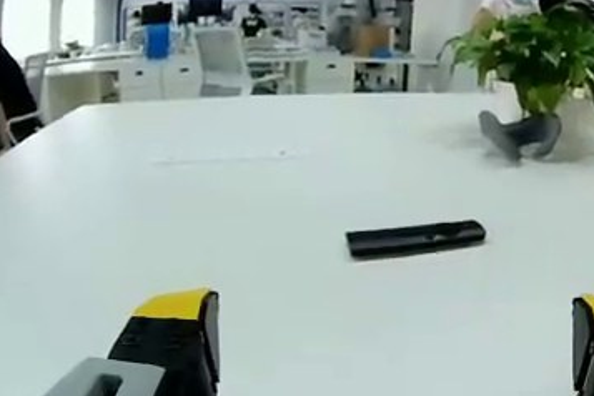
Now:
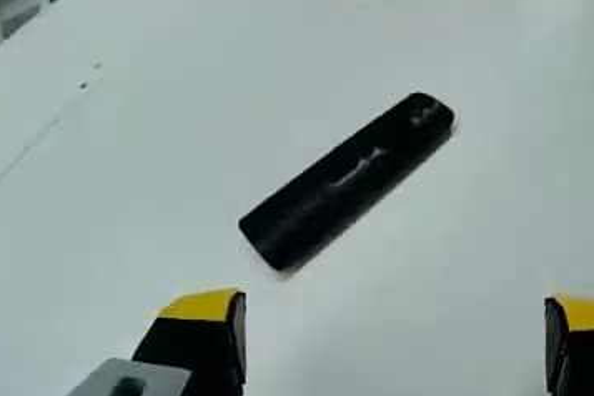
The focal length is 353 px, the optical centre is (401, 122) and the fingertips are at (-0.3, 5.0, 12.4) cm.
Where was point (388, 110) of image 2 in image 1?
[452, 222]
